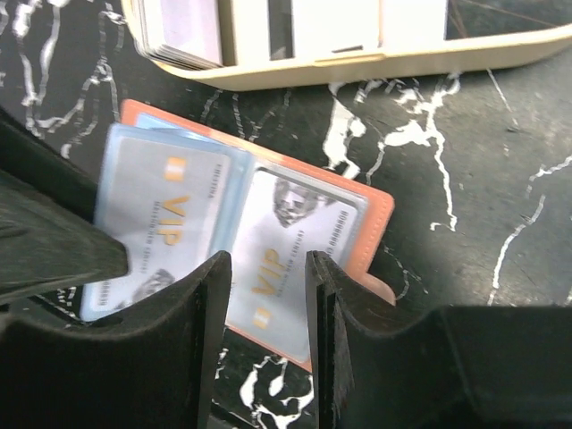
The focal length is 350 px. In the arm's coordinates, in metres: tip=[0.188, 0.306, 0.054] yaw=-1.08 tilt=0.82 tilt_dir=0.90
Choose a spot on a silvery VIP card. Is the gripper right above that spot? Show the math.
Silvery VIP card: pixel (292, 218)
Spot straight below the gripper: (290, 244)
Error right in the image ≈ 0.000 m
Error up in the image ≈ 0.013 m
Image right, in the arm's axes = (cos(yaw), sin(yaw)) = (cos(-1.08), sin(-1.08)) = (0.471, -0.882)
Image up, in the arm's axes = (-sin(yaw), cos(yaw)) = (0.882, 0.471)
Move = error right · image right + error up · image up = 0.000 · (0.471, -0.882) + 0.013 · (0.882, 0.471) = (0.011, 0.006) m
Goal = tip + move = (0.188, 0.306) + (0.011, 0.006) = (0.199, 0.312) m
Length of the move = √(0.011² + 0.006²) = 0.013 m
Lined up (within 0.02 m)? 0.013 < 0.02, so yes
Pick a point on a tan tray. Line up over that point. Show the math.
Tan tray: pixel (515, 49)
Spot straight below the gripper: (290, 244)
Error right in the image ≈ 0.085 m
Error up in the image ≈ 0.076 m
Image right, in the arm's axes = (cos(yaw), sin(yaw)) = (cos(-1.08), sin(-1.08)) = (0.471, -0.882)
Image up, in the arm's axes = (-sin(yaw), cos(yaw)) = (0.882, 0.471)
Move = error right · image right + error up · image up = 0.085 · (0.471, -0.882) + 0.076 · (0.882, 0.471) = (0.107, -0.039) m
Goal = tip + move = (0.188, 0.306) + (0.107, -0.039) = (0.295, 0.267) m
Length of the move = √(0.107² + (-0.039)²) = 0.114 m
Lined up before the move (within 0.02 m)? 0.114 ≥ 0.02, so no
